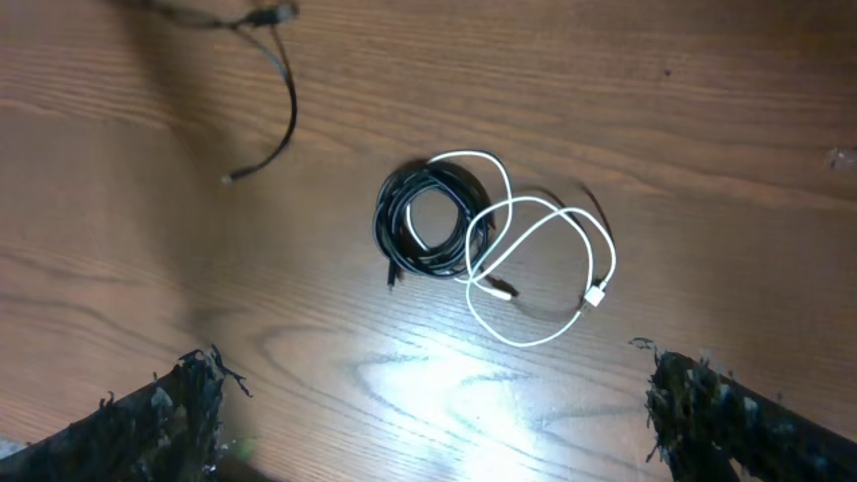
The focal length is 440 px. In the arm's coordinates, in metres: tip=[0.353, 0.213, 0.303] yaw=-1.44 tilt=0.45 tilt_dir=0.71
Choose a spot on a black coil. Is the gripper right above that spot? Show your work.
Black coil: pixel (421, 178)
Going straight down, the gripper lands at: (514, 260)
Offset right in the picture ≈ -0.083 m
Offset up in the picture ≈ 0.074 m
Picture right, in the arm's axes = (cos(yaw), sin(yaw)) = (cos(-1.44), sin(-1.44)) = (0.130, -0.991)
Picture up, in the arm's axes = (-sin(yaw), cos(yaw)) = (0.991, 0.130)
Move = offset right · picture right + offset up · picture up = -0.083 · (0.130, -0.991) + 0.074 · (0.991, 0.130) = (0.063, 0.092) m
New position = tip + move = (0.353, 0.213) + (0.063, 0.092) = (0.416, 0.305) m
Length of the move = √(0.063² + 0.092²) = 0.112 m
Lined up (within 0.02 m)? 0.112 ≥ 0.02, so no
